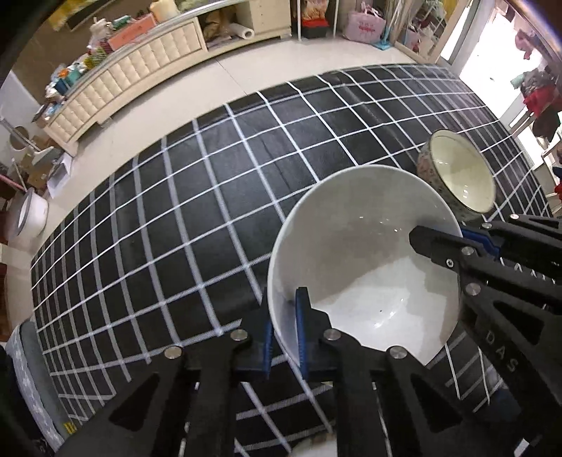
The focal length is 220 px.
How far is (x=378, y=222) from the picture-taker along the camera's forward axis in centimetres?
13.9

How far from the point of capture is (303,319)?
0.09 metres

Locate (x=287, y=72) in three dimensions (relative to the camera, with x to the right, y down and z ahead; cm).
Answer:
(1.6, -87.7, 91.0)

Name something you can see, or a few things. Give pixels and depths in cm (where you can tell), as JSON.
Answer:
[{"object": "large white bowl", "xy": [365, 252], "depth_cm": 14.0}, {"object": "black grid cloth", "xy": [210, 197], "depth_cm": 22.6}, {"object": "long cream cabinet", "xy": [134, 77]}]

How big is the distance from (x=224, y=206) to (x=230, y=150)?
76 millimetres

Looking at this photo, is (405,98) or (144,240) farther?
(405,98)

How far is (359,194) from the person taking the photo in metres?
0.13

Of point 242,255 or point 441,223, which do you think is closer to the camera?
point 441,223

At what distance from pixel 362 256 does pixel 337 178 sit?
58 millimetres

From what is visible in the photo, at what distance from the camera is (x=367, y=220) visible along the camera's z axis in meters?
0.14

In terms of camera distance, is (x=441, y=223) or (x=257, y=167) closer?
(x=441, y=223)

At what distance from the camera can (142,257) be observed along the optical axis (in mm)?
211

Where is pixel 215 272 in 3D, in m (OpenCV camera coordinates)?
(-0.069, 0.037, 0.204)

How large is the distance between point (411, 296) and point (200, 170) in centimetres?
25.3

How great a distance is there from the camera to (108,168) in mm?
800

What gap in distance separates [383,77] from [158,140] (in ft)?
1.30

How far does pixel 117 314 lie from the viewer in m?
0.19

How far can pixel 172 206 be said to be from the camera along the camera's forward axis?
0.741ft
